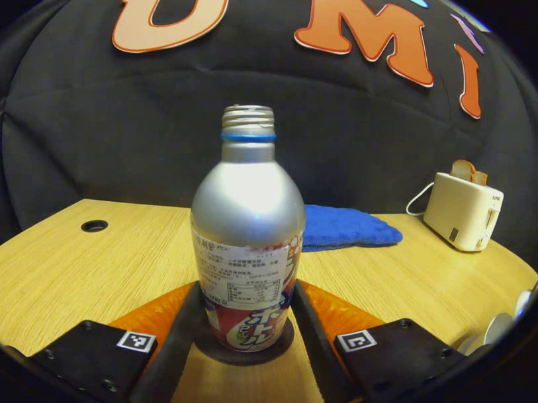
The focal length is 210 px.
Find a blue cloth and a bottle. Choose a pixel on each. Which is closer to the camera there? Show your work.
Blue cloth: at (339, 227), depth ≈ 28.3 cm
Bottle: at (247, 208), depth ≈ 8.2 cm
Depths: 8.2 < 28.3
Closer to the camera: bottle
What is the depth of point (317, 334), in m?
0.071
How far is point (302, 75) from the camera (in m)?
0.267
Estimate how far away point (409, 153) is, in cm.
34.2
